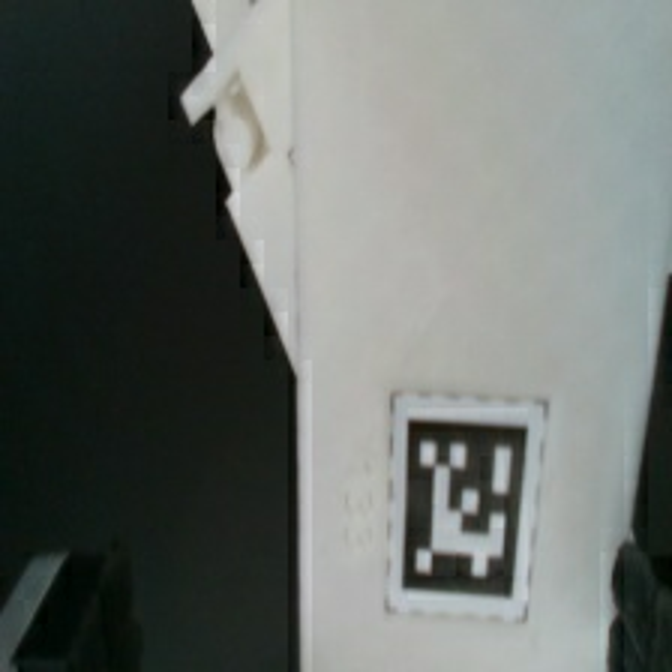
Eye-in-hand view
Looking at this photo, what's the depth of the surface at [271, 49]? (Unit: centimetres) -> 9.9
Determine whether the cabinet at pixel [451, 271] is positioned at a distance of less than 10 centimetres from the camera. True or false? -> True
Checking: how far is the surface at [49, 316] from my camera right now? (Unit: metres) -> 0.178
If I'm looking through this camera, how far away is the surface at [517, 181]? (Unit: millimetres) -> 72
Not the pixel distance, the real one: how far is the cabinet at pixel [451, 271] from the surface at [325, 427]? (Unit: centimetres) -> 2.6
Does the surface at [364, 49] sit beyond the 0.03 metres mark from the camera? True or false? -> True
